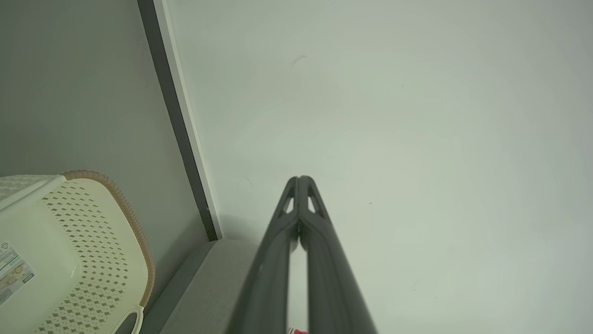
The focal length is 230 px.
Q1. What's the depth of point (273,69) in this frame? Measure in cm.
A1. 51.9 centimeters.

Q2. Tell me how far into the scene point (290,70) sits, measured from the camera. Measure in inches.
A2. 20.3 inches.

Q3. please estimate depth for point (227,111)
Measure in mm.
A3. 602 millimeters.

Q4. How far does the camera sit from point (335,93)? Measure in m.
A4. 0.531 meters.

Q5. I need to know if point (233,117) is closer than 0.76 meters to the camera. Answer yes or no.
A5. Yes.

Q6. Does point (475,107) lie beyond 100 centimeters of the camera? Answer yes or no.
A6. No.

